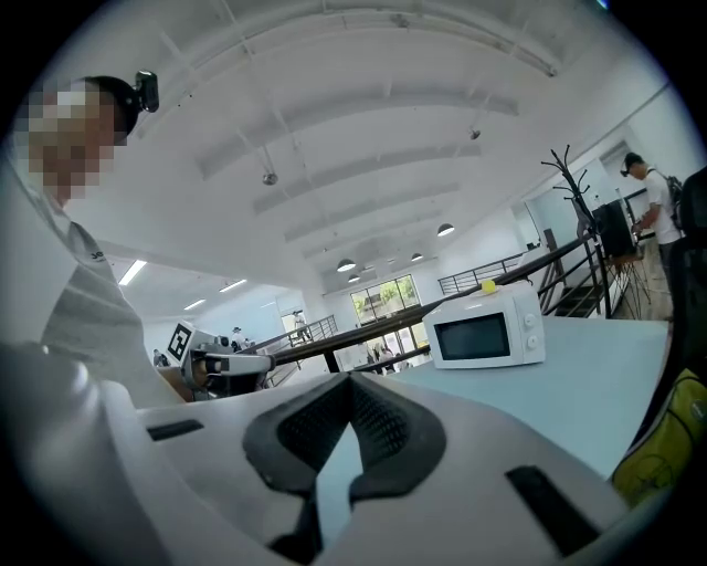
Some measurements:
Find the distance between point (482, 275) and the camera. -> 465.9 centimeters.
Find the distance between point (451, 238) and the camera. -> 587.7 centimeters.
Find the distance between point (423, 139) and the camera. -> 240.2 centimeters.
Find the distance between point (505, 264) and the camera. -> 363.0 centimeters.
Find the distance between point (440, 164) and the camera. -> 309.4 centimeters.
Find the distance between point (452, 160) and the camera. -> 301.5 centimeters.
